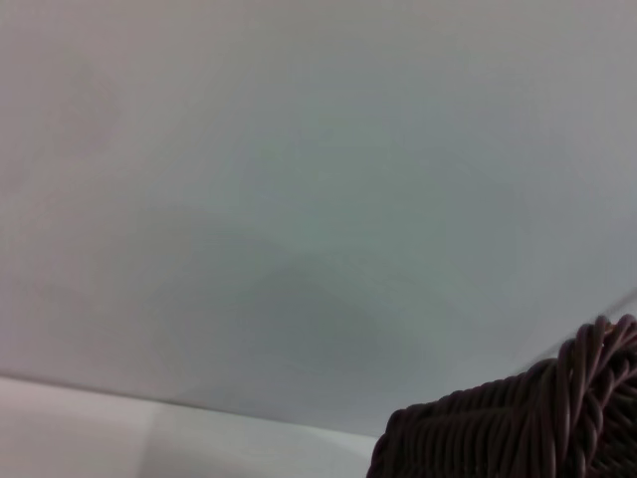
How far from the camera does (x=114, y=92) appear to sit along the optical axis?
7.41 inches

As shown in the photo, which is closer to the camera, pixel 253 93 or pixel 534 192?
pixel 253 93

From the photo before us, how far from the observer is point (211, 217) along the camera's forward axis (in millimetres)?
235

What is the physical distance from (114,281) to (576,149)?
0.199 meters

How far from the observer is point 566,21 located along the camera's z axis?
207mm

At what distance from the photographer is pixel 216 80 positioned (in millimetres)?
193

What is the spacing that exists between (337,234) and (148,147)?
8.9 centimetres

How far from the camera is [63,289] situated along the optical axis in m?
0.248

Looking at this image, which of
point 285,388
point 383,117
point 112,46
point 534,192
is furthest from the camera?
point 285,388

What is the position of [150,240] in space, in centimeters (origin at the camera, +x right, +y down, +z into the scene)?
(-6.3, 0.0, 23.7)

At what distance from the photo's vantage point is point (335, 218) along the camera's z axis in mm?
251

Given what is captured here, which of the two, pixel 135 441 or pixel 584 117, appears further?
pixel 135 441

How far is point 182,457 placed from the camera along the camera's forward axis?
322 millimetres

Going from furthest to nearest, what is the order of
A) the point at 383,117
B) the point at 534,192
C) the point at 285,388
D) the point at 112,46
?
the point at 285,388, the point at 534,192, the point at 383,117, the point at 112,46

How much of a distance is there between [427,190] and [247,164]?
7.8 centimetres

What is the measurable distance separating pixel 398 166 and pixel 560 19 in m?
0.074

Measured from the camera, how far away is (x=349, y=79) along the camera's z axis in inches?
8.02

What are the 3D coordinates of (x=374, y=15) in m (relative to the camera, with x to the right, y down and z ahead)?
(0.019, -0.070, 0.189)

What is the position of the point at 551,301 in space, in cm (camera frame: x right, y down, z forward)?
(13.2, 3.3, 33.7)

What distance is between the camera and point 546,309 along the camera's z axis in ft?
1.124

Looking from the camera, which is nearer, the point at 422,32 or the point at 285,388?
the point at 422,32

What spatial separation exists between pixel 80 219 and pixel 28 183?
2.3 centimetres

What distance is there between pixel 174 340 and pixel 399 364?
0.136 metres
